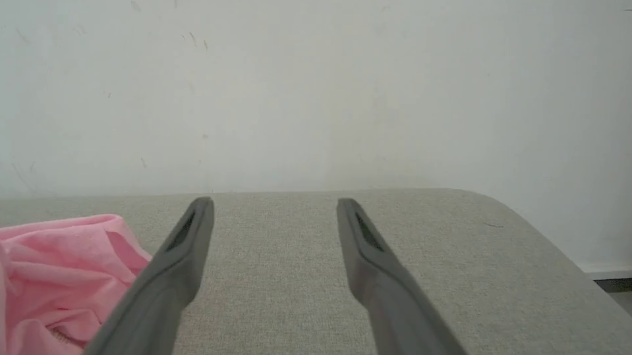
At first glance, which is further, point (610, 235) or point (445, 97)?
point (610, 235)

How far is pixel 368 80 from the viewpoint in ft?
1.716

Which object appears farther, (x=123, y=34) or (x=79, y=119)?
(x=79, y=119)

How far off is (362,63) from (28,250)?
468mm

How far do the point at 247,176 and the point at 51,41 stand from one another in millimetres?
387

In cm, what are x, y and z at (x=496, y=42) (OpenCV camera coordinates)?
(27.1, -20.4, 51.1)

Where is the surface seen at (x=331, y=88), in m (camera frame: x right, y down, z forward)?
(0.024, -0.143, 0.524)

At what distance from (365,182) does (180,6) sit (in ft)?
1.381

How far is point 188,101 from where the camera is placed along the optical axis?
51.5 cm

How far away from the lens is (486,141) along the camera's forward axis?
0.592 m

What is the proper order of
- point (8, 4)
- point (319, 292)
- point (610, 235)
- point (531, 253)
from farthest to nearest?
point (610, 235), point (8, 4), point (531, 253), point (319, 292)

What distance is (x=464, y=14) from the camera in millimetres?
488

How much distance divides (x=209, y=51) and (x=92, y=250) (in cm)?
37.3

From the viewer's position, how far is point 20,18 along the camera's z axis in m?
0.430

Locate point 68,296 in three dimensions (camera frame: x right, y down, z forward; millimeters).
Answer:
(-157, 77, 190)

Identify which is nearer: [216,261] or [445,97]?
[216,261]

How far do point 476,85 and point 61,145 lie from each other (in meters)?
0.725

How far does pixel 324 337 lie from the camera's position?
0.806ft

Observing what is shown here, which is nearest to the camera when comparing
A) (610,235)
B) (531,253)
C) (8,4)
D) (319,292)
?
(319,292)

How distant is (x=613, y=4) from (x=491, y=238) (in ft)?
1.386

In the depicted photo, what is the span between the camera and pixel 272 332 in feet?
0.802

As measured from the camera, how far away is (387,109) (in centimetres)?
54.9

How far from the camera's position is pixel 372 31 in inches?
19.17
